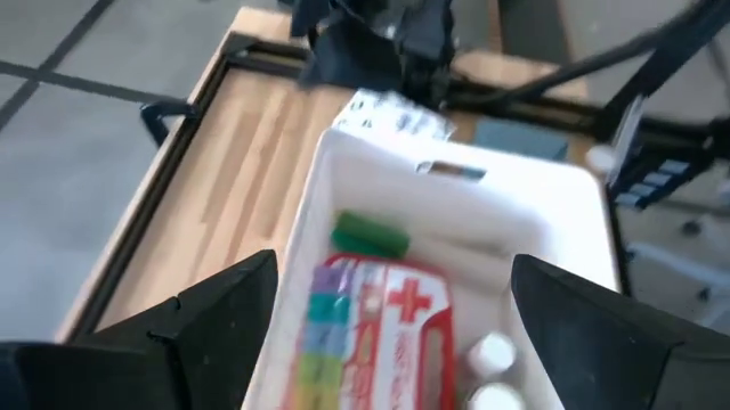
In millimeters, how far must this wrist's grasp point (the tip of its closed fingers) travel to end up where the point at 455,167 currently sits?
316

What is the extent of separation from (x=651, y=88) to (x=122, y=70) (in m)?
2.125

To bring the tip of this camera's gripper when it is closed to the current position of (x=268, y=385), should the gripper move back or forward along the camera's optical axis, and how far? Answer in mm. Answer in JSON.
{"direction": "forward", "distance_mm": 197}

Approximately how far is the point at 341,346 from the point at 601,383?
34.8 centimetres

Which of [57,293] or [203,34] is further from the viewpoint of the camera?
[203,34]

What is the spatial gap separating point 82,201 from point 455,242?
1.570 meters

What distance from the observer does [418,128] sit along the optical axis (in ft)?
2.080

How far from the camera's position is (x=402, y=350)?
1.360ft

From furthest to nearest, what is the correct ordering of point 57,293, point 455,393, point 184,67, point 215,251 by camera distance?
point 184,67 → point 57,293 → point 215,251 → point 455,393

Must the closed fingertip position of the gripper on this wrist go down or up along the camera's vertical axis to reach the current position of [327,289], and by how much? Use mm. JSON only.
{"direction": "down", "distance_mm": 74}

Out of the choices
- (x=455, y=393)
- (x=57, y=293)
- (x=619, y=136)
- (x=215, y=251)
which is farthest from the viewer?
(x=57, y=293)

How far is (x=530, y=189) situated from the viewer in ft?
1.370

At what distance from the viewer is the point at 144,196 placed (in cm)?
56.1

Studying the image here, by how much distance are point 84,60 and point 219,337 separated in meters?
2.343

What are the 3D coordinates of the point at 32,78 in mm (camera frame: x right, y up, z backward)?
(-1583, 616, -1728)

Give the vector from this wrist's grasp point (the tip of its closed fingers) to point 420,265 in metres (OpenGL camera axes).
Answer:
(0.064, -0.062, -0.407)

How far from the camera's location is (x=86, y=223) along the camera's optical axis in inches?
55.79

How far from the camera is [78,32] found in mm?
1901

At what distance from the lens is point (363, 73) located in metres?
0.259

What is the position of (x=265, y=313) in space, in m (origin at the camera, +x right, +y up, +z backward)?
(-0.027, -0.027, -0.095)

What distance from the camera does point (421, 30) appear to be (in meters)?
0.577

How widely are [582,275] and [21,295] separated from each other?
1.701 m

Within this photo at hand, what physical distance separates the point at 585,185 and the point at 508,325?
0.218 metres

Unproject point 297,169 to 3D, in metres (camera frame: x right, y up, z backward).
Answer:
(-0.118, 0.066, -0.622)

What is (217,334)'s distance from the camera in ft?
0.233

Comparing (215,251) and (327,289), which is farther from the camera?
(215,251)

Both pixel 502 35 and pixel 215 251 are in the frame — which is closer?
pixel 215 251
